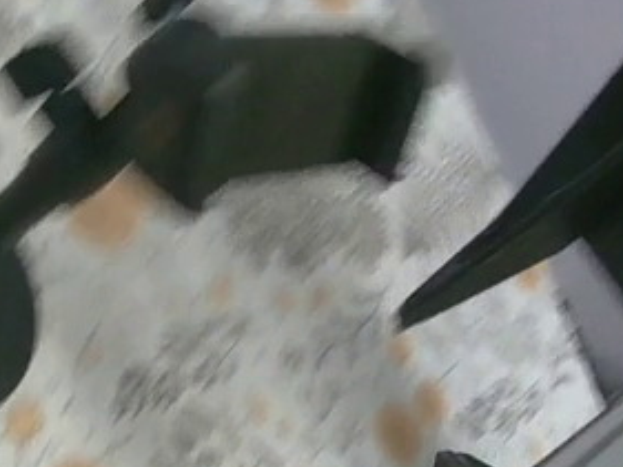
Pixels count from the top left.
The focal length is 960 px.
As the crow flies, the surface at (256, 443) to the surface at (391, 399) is 11 centimetres.
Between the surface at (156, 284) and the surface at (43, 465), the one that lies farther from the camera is the surface at (156, 284).
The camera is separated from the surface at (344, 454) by 51 centimetres.
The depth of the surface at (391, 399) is 56 centimetres.
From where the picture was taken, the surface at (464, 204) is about 69 centimetres away.
